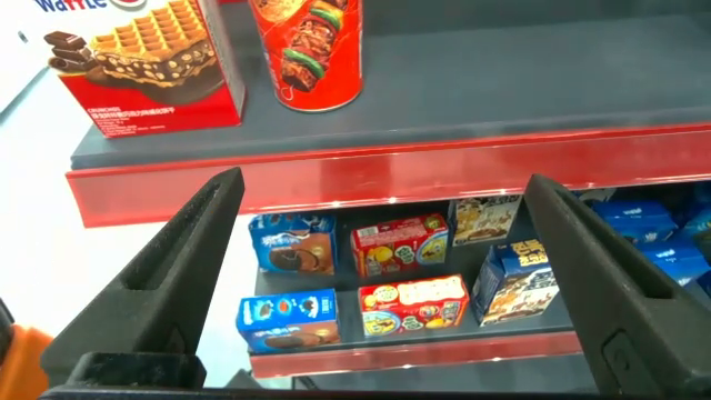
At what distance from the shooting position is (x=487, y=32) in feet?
1.059

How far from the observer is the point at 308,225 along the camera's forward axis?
23.84 inches

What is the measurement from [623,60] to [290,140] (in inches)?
10.78

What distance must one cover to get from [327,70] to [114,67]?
12.8cm

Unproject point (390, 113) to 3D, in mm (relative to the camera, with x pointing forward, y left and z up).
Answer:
(258, -25, 65)

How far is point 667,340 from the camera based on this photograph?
0.068m

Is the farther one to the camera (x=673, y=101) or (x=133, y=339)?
(x=673, y=101)

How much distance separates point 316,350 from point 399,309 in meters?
0.147

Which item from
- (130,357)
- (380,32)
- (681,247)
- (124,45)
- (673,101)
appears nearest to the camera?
(130,357)

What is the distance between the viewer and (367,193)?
25.1cm

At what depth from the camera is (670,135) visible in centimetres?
23.7

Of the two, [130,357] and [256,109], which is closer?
[130,357]

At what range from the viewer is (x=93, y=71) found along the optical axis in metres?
0.215

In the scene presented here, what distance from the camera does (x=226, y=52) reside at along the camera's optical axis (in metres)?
0.238

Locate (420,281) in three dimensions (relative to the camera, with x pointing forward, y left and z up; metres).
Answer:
(0.551, -0.098, -0.116)

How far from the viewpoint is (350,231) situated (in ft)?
2.101

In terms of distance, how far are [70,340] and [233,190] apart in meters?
0.060

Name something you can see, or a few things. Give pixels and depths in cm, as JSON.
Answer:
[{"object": "red can", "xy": [311, 56], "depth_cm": 23.2}, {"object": "waffle box", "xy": [146, 61], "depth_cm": 21.3}]
